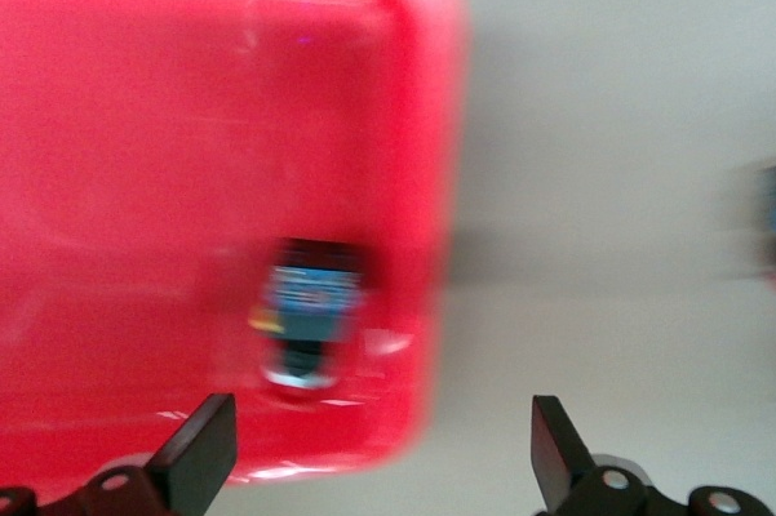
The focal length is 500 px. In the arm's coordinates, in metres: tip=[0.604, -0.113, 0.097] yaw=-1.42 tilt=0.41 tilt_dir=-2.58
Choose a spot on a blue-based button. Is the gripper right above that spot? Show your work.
Blue-based button: pixel (311, 315)
Spot straight below the gripper: (361, 254)
Error right in the image: about -0.026 m
Error up in the image: about -0.011 m
Image right, in the arm's axes = (cos(yaw), sin(yaw)) = (cos(-1.42), sin(-1.42)) = (0.150, -0.989)
Image up, in the arm's axes = (-sin(yaw), cos(yaw)) = (0.989, 0.150)
Move = error right * image right + error up * image up = -0.026 * (0.150, -0.989) + (-0.011) * (0.989, 0.150) = (-0.015, 0.024) m
Goal = tip + move = (0.604, -0.113) + (-0.015, 0.024) = (0.589, -0.089) m
Distance to move = sqrt((-0.015)^2 + 0.024^2) = 0.028 m
Lined up (within 0.02 m)? 0.028 >= 0.02, so no
